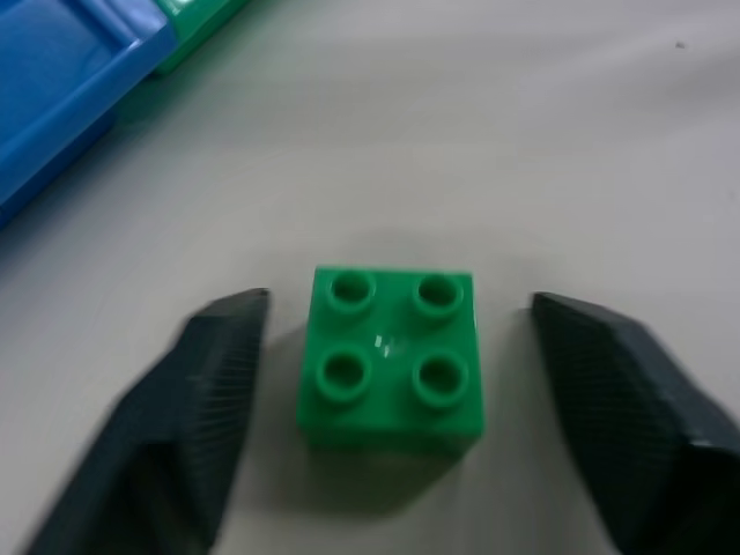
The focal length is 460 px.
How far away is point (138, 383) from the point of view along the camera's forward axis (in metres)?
0.07

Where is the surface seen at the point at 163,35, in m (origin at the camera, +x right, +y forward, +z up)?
(-0.057, 0.125, 0.068)

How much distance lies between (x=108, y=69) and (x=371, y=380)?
0.330 feet

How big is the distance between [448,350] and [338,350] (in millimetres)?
20

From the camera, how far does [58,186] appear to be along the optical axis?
0.14 m

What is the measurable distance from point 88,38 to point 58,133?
2.7 cm

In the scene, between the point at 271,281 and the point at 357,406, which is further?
the point at 271,281

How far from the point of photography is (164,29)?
0.409 feet

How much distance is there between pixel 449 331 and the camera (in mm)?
86

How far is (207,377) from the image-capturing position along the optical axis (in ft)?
0.22

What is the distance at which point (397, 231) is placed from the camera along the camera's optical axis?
0.12 meters

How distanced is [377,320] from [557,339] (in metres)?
0.04

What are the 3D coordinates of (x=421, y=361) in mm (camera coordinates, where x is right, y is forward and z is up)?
(9, 80, -14)

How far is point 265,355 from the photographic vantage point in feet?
0.34

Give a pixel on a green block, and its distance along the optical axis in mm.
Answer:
(391, 357), 85 mm

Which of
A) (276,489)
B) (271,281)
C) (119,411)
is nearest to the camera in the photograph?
(119,411)

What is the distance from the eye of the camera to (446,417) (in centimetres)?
7.8

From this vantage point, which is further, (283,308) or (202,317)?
(283,308)
